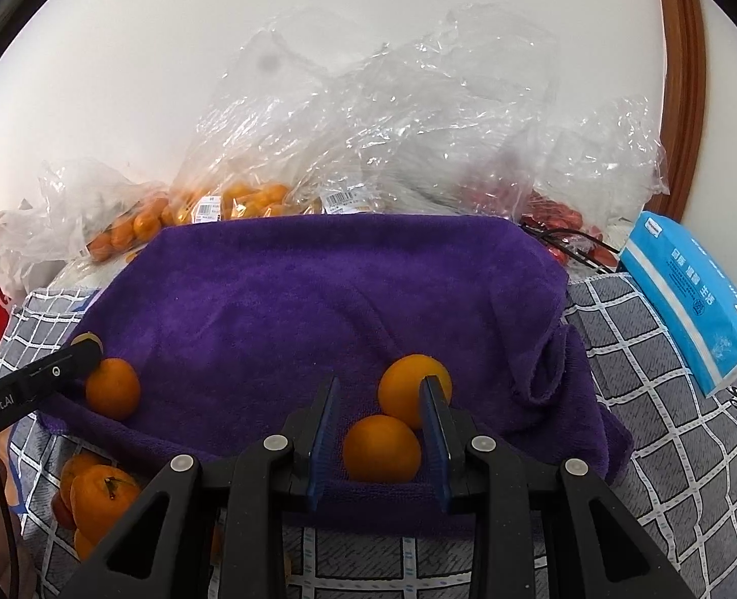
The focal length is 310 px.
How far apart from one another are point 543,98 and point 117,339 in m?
0.367

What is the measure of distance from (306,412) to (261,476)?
0.103ft

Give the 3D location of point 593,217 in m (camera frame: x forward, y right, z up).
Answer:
(0.259, 0.235, 0.087)

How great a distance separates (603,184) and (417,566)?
15.10 inches

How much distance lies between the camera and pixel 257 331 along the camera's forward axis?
19.6cm

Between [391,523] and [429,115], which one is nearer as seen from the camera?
[391,523]

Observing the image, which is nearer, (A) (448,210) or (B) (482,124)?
(B) (482,124)

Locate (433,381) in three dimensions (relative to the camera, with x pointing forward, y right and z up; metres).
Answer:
(0.108, 0.023, -0.029)

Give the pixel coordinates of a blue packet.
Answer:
(688, 304)

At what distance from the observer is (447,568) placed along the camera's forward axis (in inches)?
3.48

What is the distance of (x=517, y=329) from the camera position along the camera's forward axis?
165 millimetres

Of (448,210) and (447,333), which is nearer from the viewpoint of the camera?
(447,333)

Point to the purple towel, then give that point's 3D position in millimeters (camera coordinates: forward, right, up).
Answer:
(322,304), at (212, -31, -4)

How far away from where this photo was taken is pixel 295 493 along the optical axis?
6.3cm

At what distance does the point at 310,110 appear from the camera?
0.284m

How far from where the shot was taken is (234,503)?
0.053 m

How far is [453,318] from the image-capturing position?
19.5 centimetres

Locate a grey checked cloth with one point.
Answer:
(679, 416)

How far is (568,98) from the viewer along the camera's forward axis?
28.2cm

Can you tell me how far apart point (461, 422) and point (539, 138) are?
0.358 metres
